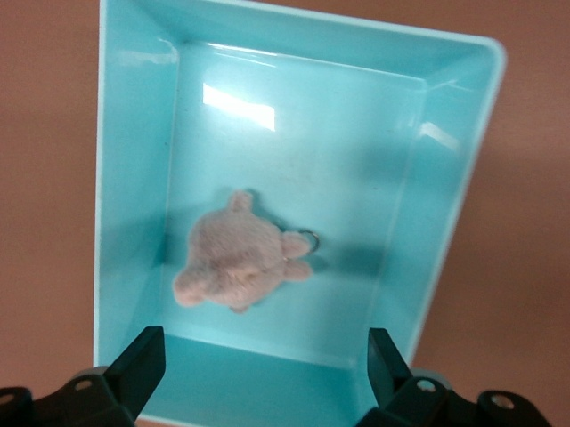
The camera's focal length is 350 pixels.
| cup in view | no |
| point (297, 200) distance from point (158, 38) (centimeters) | 17.7 |
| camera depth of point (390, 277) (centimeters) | 31.5 |
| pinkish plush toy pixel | (239, 263) |
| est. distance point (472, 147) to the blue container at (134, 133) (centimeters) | 23.8 |
